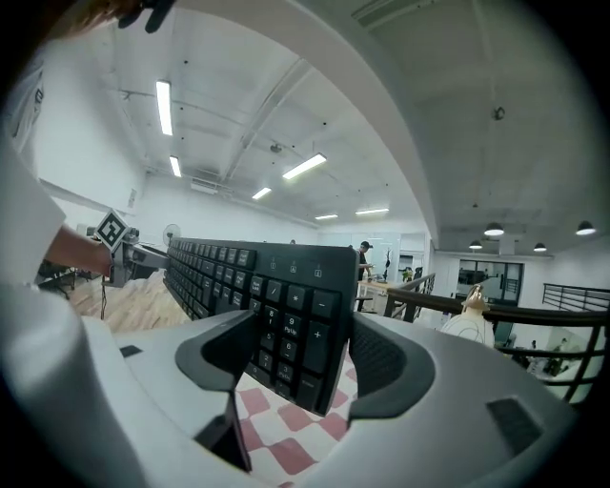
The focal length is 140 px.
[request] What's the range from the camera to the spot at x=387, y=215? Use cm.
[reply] 516.6 centimeters.
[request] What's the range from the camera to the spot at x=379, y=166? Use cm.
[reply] 325.9 centimeters.
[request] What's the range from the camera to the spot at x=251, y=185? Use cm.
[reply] 526.1 centimeters.
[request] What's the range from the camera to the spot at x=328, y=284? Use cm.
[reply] 9.6 centimeters.
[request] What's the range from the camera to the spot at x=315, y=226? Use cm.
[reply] 733.4 centimeters.
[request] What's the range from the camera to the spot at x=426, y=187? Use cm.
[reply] 145.2 centimeters.
